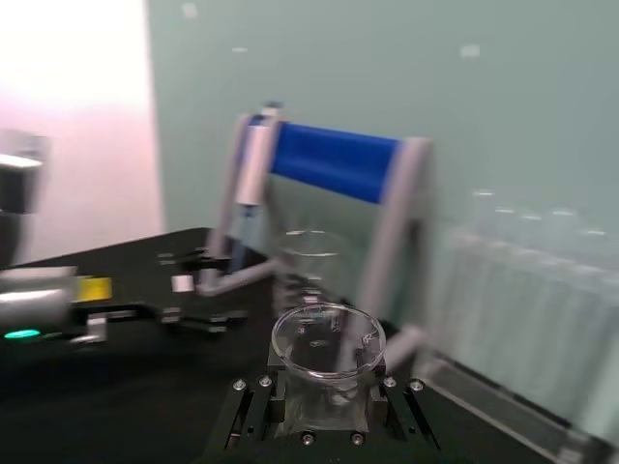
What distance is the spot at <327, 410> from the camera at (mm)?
The camera is separated from the spot at <327, 410> by 141 millimeters.
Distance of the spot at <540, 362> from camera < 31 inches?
Yes
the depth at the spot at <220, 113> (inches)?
The range from the camera to the spot at <220, 113> is 30.3 inches.
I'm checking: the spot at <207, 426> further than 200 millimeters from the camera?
Yes
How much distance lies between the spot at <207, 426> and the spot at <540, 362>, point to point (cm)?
The spot at <540, 362> lies at a distance from the spot at <207, 426> of about 35.5 centimeters.
